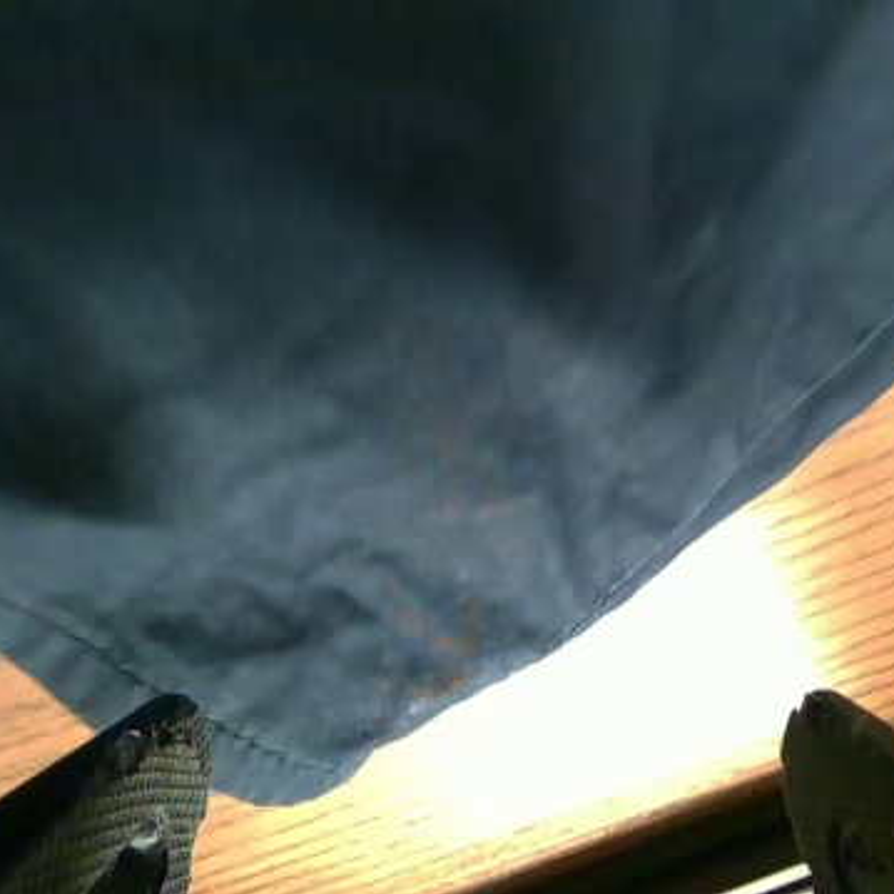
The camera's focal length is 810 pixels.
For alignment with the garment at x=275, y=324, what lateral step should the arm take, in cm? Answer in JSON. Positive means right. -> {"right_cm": -3.3}
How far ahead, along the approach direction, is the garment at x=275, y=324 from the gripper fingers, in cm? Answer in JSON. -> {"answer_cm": 4.6}
